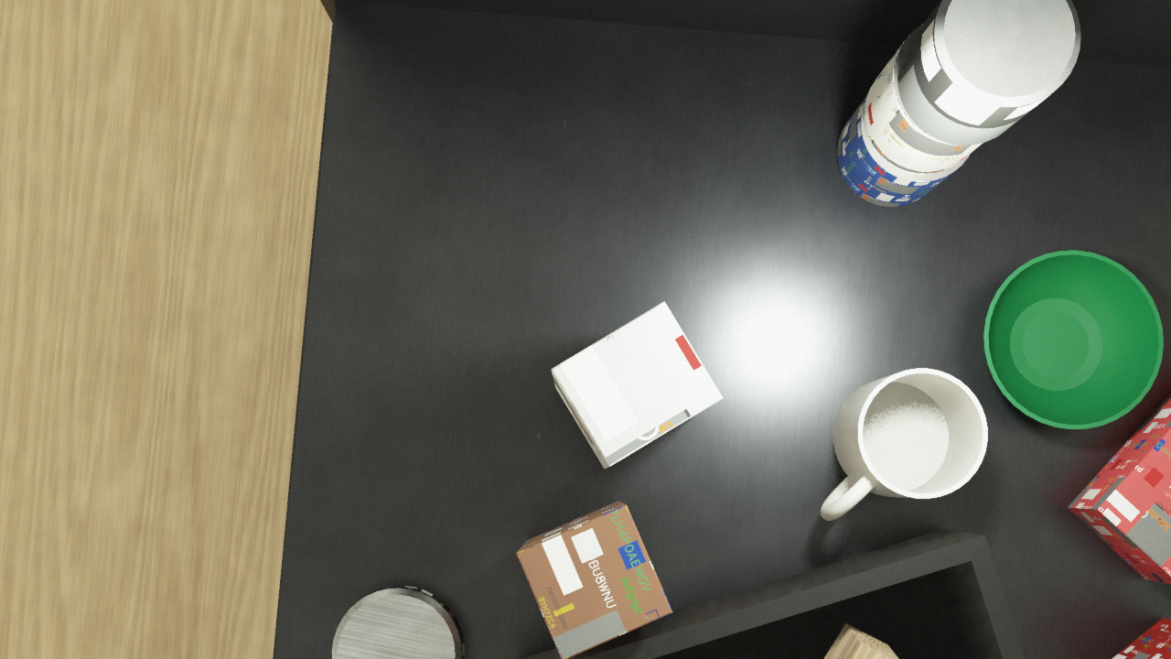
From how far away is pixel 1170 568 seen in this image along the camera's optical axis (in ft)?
3.648

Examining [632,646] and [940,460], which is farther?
[940,460]

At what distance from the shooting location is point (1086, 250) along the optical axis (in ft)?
3.941

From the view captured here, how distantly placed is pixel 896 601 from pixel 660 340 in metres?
0.305

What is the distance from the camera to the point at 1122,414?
1.144m

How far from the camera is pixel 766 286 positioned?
1.198 metres

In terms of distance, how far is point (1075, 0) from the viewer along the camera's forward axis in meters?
1.074

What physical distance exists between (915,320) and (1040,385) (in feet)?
0.311

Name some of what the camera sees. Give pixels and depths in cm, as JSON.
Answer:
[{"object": "bowl", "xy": [1073, 340], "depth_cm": 119.2}]

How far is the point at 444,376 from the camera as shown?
1.192 meters

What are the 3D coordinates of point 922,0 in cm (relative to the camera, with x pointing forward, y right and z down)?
(110.1, 21.2, -20.7)

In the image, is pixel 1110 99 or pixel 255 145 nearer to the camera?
pixel 1110 99

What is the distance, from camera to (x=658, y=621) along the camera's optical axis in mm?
1142

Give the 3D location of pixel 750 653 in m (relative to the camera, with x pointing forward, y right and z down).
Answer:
(1.174, 0.111, 0.218)

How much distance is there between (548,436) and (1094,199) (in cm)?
40.9

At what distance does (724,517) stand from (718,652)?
3.54 inches

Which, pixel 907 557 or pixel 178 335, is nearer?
pixel 907 557

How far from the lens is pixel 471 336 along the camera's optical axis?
3.919 ft
